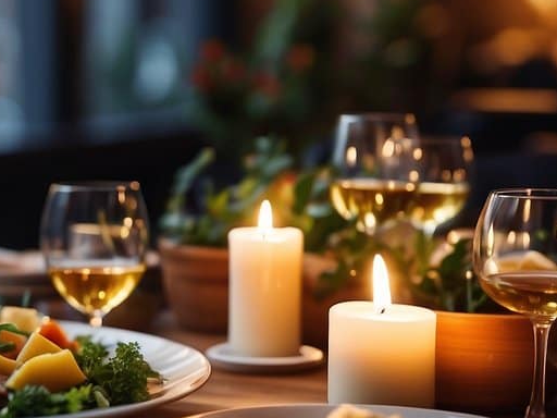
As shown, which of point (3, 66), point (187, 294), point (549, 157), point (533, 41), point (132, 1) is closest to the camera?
point (187, 294)

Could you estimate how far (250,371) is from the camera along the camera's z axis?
1494mm

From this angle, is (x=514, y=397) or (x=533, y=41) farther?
(x=533, y=41)

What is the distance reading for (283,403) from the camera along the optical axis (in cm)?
135

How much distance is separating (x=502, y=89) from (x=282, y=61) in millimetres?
4342

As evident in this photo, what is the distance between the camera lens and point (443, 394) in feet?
4.42

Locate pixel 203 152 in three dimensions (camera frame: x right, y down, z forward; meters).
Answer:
(-0.10, -0.08, 1.73)

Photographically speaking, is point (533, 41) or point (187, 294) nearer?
point (187, 294)

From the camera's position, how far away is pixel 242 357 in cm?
151

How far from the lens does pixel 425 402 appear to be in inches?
50.6

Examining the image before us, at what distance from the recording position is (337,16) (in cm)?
739

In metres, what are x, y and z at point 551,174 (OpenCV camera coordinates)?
(0.64, -0.08, 3.11)

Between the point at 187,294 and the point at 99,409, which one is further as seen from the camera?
the point at 187,294

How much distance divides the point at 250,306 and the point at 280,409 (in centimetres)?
36

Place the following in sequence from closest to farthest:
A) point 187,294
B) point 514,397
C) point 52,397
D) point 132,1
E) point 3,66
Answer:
point 52,397, point 514,397, point 187,294, point 3,66, point 132,1

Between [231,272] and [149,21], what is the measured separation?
5786 millimetres

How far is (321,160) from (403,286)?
179cm

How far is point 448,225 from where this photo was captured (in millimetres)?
2673

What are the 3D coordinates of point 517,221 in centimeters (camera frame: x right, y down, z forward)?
(22, 1, 121)

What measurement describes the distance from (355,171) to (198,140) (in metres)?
5.55

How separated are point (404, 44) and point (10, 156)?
384 cm

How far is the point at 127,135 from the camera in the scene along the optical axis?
249 inches

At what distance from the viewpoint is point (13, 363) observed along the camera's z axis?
3.90 ft
